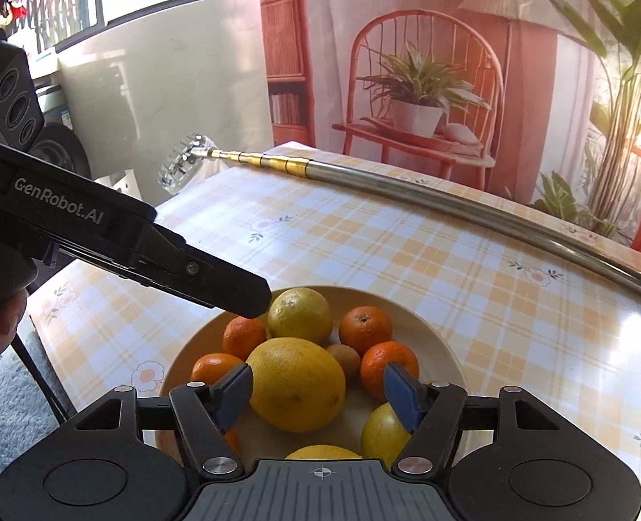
If I'm looking through this camera, how far away is the spot at (161, 308)? In millimetres, please.
=> Approximately 292 mm.
Which is closer to the camera if you compare the spot at (399, 185) and the spot at (567, 185)?
=> That's the spot at (399, 185).
Which is at a greater distance from the camera, the spot at (322, 256) or the spot at (235, 66)?
=> The spot at (235, 66) is the farther one.
What distance is there between the spot at (399, 185) and the spot at (235, 66)? In millimetres, please.
=> Around 1065 mm, point to point.
distance from camera to the spot at (105, 253)? In millimetres, please.
=> Around 89 mm.
Can you measure the spot at (448, 187) to the spot at (161, 308)? In millimetres, please.
=> Looks like 432 mm.
